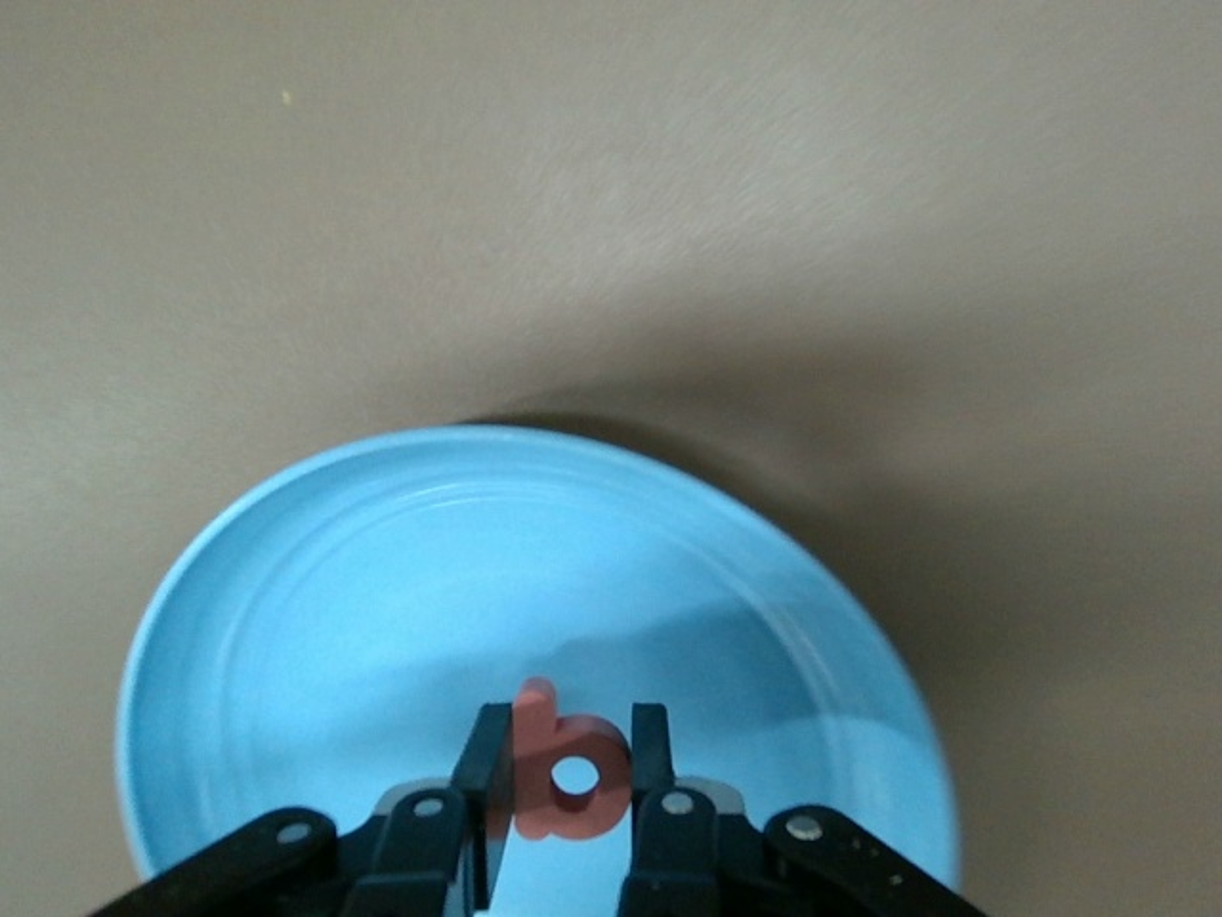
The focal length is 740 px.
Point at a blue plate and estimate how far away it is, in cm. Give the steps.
Position in the image: (384, 591)
Endpoints: (133, 648), (895, 657)
Size in pixels = sqrt((895 - 133)**2 + (657 - 648)**2) = 762 px
Actual size ~ 17.0 cm
Depth = focal length * actual size / size in pixels = 740 * 17.0 / 762 = 16.5 cm
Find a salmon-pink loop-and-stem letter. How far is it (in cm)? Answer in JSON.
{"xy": [548, 736], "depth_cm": 15.1}
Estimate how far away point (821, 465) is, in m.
0.16
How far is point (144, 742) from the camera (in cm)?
18.1
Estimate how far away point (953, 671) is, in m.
0.17
